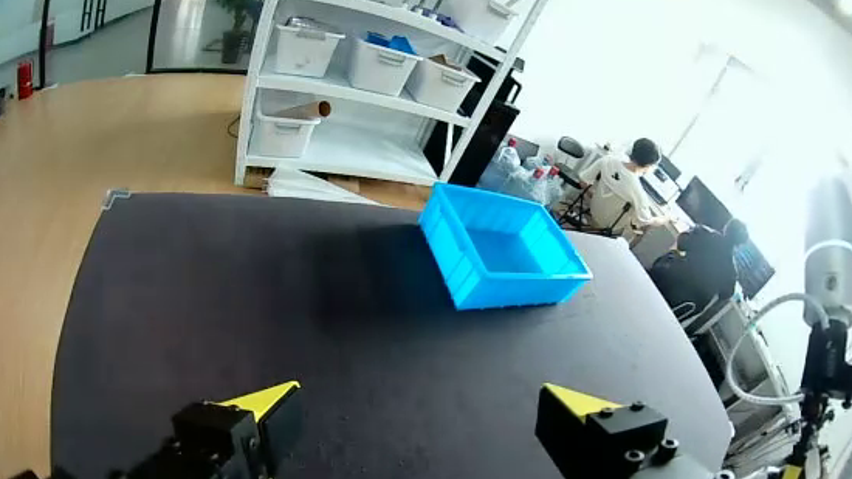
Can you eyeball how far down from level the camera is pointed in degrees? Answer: about 36 degrees
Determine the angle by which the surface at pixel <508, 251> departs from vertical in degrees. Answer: about 89 degrees
